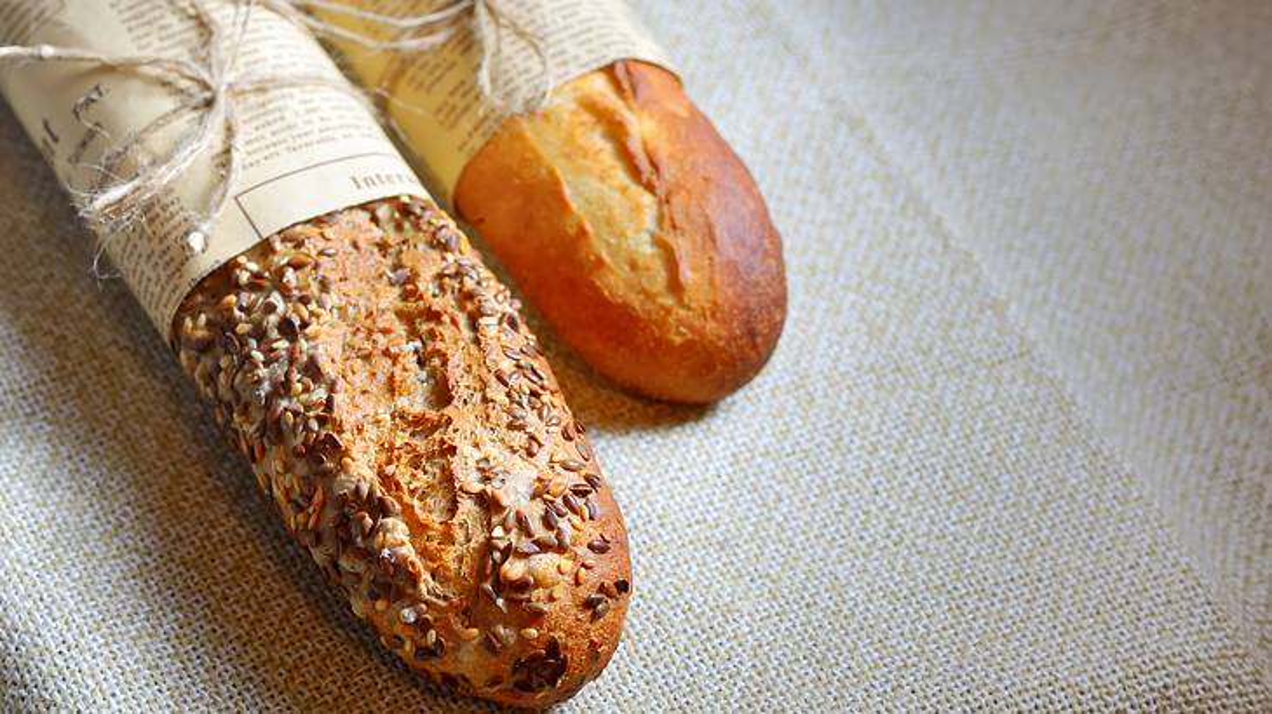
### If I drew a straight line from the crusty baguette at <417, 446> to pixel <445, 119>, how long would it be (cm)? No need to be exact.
12

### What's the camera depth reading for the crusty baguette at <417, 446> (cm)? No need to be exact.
49

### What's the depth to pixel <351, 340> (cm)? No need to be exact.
50

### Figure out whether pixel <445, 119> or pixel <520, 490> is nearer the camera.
pixel <520, 490>

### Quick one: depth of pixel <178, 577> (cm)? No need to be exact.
51

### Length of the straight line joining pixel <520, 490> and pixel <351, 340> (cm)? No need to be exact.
6

